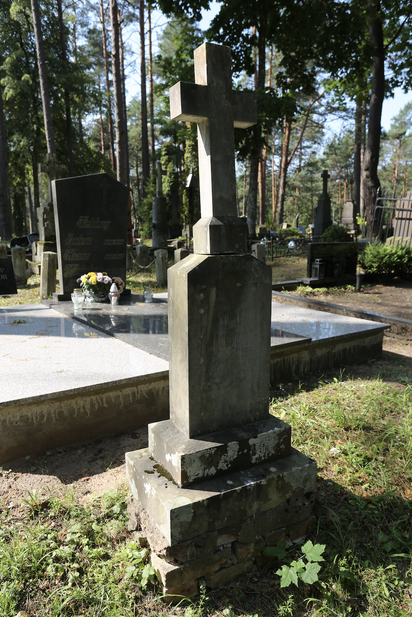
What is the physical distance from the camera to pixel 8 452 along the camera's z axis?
3.13m

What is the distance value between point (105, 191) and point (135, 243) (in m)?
15.0

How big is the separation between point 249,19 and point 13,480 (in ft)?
50.6

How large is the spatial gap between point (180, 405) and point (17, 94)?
24.3 meters

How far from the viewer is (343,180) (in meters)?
48.6

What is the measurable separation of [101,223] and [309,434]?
5674mm

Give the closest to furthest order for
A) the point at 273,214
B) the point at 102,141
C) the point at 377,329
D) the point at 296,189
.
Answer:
the point at 377,329
the point at 102,141
the point at 273,214
the point at 296,189

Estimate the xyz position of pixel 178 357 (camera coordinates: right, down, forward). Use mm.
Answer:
(-154, 276, 2293)

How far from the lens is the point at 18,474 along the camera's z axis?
2.99 m

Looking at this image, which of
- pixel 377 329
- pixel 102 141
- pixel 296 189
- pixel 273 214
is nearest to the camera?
pixel 377 329

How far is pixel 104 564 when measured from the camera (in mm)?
2221

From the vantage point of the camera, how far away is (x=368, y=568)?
2209 millimetres

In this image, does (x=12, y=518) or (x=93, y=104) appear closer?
(x=12, y=518)

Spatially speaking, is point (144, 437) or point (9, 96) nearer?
point (144, 437)

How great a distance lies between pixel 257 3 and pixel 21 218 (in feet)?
75.3

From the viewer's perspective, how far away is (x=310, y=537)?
2465 millimetres

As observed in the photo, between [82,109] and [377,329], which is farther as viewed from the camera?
[82,109]

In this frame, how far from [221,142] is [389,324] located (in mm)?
4269

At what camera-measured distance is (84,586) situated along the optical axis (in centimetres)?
210

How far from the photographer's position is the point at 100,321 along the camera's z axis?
222 inches

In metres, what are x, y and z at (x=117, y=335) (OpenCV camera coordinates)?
(-1.06, 0.33, 4.88)

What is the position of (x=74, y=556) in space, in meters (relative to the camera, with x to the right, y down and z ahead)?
(-0.74, 1.39, 2.28)

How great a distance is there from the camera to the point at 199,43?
45.0 feet
